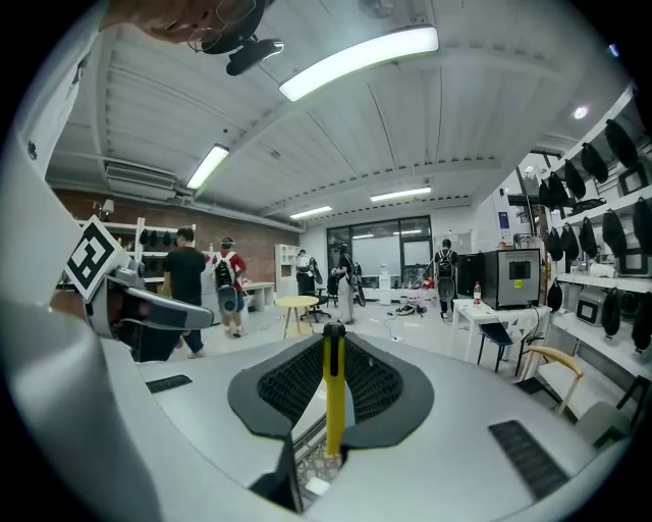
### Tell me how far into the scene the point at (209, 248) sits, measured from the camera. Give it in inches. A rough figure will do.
Maybe 112 in.

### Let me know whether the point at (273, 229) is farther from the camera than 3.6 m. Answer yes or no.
Yes.

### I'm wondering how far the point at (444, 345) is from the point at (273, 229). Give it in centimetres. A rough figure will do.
~492 cm

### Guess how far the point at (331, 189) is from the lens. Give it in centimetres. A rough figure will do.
Looks like 301 cm.

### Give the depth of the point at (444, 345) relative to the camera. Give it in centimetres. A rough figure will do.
That's 166 cm.

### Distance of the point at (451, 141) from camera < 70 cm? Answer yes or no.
No.

